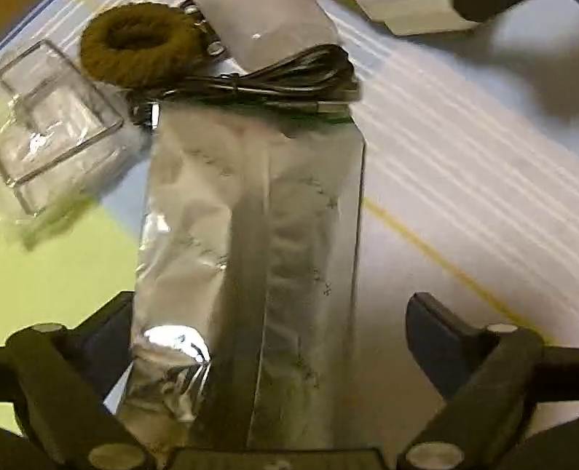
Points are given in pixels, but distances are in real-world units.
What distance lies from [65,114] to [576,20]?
24.2 centimetres

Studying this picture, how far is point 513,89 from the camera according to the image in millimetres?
217

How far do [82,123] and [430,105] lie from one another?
0.474 ft

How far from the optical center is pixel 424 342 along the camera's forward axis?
12.8 centimetres

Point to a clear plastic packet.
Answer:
(49, 144)

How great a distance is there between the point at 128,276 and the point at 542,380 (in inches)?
6.37

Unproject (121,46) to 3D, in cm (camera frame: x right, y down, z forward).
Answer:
(-6.8, -7.5, 20.3)

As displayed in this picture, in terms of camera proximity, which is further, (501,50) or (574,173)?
(501,50)

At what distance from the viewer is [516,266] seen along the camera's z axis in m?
0.194

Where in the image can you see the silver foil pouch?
(255, 233)

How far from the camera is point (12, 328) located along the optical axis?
20.5 cm

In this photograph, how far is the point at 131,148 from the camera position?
212mm

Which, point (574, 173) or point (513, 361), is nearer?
point (513, 361)

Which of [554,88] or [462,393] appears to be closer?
[462,393]

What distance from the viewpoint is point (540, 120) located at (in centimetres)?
21.2

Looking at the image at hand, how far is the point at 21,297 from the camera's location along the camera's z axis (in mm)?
208

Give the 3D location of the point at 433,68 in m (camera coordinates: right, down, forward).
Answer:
(0.063, -0.071, 0.224)

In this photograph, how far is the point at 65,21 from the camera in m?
0.253

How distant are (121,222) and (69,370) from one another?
135 millimetres
